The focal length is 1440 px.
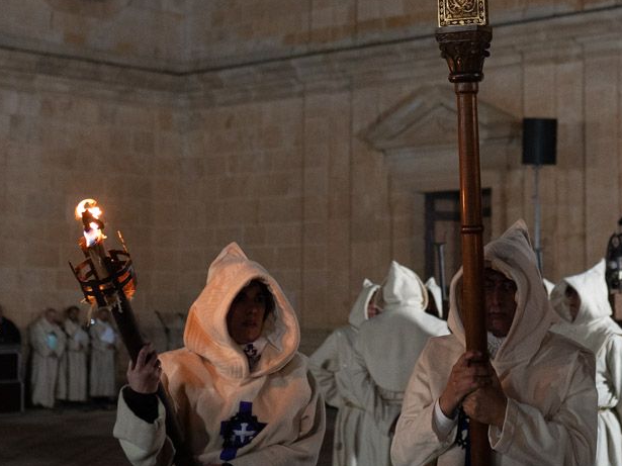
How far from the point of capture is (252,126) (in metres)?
22.4

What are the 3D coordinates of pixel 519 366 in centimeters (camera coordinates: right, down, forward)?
(68, 43, 468)

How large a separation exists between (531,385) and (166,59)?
19.1m

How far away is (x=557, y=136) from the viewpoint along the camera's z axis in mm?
18114

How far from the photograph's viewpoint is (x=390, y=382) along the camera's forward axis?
334 inches

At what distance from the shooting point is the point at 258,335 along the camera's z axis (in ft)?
16.5

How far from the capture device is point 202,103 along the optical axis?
2324cm

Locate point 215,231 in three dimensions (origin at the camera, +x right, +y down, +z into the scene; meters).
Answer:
(-1.47, -0.03, 22.84)

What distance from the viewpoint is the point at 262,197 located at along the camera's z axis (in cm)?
2208

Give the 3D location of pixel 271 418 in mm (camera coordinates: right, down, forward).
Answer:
(-126, 617, 4894)

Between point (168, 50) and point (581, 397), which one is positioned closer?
point (581, 397)

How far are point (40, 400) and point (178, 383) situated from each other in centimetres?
1558

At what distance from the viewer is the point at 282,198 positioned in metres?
21.8

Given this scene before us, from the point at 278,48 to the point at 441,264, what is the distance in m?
12.8

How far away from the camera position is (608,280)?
1188 cm

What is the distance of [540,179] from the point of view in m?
18.3

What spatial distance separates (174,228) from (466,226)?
19358mm

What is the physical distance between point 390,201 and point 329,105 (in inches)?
76.2

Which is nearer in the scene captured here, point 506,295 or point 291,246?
point 506,295

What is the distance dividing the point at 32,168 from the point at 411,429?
17327mm
